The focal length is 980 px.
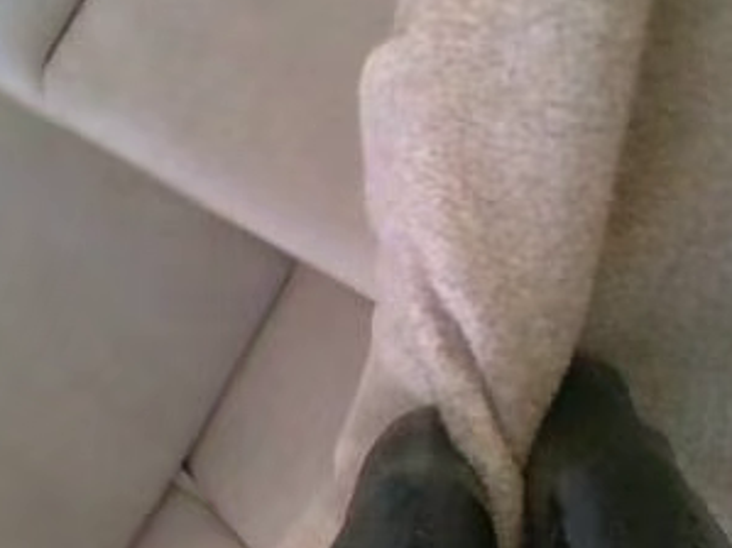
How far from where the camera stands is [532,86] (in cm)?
8.1

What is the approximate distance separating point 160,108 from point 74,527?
51.8 cm

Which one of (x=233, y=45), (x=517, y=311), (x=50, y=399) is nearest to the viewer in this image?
(x=517, y=311)

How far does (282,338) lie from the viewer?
100.7 cm

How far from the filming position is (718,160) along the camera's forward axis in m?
0.09

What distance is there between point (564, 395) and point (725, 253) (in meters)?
0.02

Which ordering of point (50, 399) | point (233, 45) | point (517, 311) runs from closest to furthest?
1. point (517, 311)
2. point (233, 45)
3. point (50, 399)

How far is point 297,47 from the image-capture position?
0.63 m

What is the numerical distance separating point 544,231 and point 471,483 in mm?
22

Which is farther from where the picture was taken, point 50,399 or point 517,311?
point 50,399

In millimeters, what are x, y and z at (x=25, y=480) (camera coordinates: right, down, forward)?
(-328, 201, 944)

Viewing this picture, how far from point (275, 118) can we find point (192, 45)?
0.07 m

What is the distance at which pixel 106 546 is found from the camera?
3.229 ft

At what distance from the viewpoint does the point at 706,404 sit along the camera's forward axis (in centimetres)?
9.0

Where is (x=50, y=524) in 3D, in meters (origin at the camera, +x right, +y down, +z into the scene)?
(-0.311, 0.249, 0.961)

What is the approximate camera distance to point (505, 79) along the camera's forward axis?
81 millimetres

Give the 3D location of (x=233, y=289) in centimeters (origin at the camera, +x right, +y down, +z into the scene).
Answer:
(-12.9, 1.8, 96.5)

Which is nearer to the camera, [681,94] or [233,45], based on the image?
[681,94]

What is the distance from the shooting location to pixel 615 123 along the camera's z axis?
8.3 centimetres

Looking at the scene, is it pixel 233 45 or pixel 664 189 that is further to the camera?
pixel 233 45

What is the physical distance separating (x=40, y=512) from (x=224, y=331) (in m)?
0.25

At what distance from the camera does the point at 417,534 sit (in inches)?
2.67

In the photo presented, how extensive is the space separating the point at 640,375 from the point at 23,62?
0.59 meters
